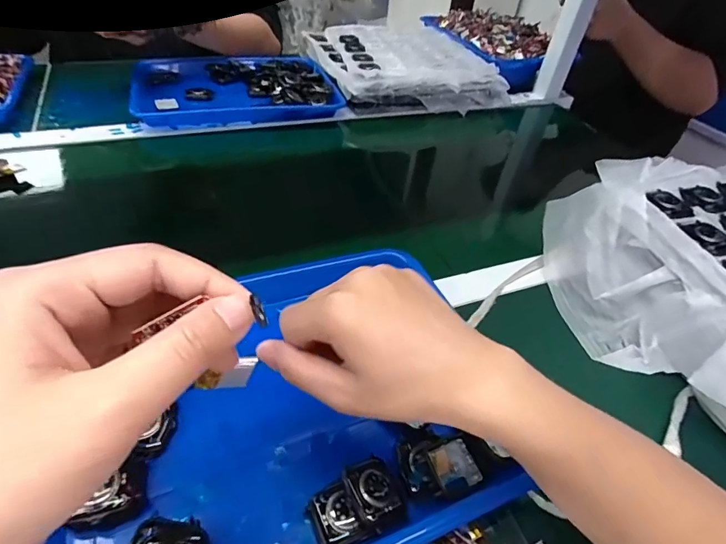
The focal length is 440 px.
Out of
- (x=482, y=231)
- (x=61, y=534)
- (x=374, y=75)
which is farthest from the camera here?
(x=482, y=231)

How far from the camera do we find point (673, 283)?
401 millimetres

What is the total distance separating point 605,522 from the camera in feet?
0.799

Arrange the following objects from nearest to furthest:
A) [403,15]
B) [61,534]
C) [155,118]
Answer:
[61,534] < [155,118] < [403,15]

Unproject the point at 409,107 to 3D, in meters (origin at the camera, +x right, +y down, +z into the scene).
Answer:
(0.081, -0.287, 0.771)

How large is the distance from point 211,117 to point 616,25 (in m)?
0.746

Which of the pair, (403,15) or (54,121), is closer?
(54,121)

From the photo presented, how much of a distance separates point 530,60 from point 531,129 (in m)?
0.132

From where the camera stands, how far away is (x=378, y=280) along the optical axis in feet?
0.757

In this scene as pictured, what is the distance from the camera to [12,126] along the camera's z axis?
61.4 cm

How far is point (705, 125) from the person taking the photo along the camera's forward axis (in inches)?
35.81

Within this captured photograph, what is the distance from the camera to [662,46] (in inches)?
30.84

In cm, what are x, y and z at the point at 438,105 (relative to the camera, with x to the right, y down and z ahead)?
(13.2, -29.1, 77.1)

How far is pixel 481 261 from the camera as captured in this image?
1.062m

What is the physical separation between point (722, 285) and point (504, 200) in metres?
0.661

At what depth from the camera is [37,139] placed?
617 mm

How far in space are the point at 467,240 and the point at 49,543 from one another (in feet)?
3.142

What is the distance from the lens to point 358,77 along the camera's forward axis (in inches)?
29.51

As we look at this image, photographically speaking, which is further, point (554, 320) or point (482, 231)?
point (482, 231)

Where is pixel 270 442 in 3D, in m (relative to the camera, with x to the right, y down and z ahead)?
(-0.067, 0.124, 0.321)

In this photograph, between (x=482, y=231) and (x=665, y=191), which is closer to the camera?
(x=665, y=191)

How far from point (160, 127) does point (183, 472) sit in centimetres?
53.8
